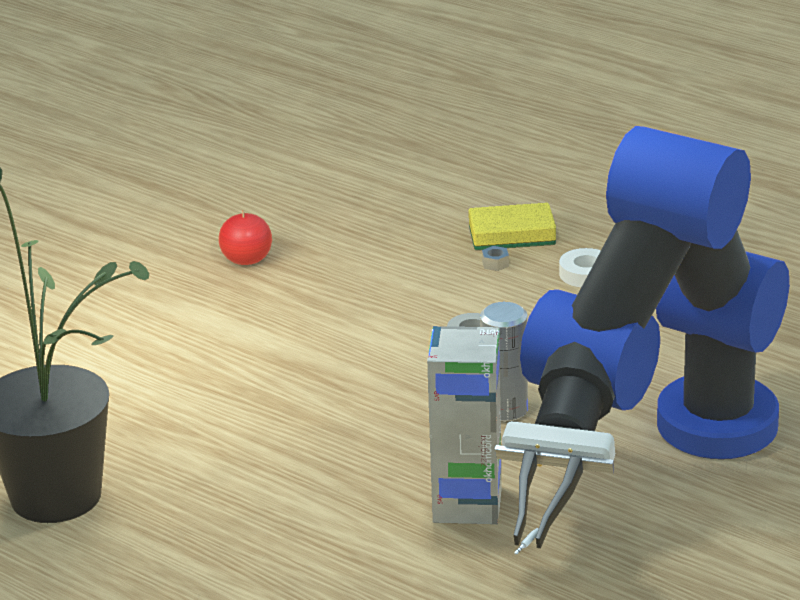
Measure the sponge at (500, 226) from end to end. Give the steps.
Physical size ≈ 10.9 cm
Opposite edges: (470, 229), (554, 223)
Size in pixels = √((554 - 470)² + (229 - 223)²) = 84 px
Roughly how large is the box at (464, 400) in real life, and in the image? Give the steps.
Physical size ≈ 21.7 cm
Opposite edges: (463, 327), (466, 523)
Size in pixels = √((466 - 463)² + (523 - 327)²) = 196 px
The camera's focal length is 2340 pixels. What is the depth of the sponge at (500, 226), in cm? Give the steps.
Depth = focal length · physical size / size in pixels = 2340 · 10.9 / 84 = 303.6 cm
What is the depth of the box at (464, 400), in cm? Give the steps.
Depth = focal length · physical size / size in pixels = 2340 · 21.7 / 196 = 259.1 cm
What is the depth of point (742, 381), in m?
2.584
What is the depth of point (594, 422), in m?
2.384
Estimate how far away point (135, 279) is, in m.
2.991
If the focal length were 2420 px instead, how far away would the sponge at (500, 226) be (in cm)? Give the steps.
Depth = focal length · physical size / size in pixels = 2420 · 10.9 / 84 = 314.0 cm
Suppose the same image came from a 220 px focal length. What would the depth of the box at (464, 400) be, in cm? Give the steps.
Depth = focal length · physical size / size in pixels = 220 · 21.7 / 196 = 24.4 cm
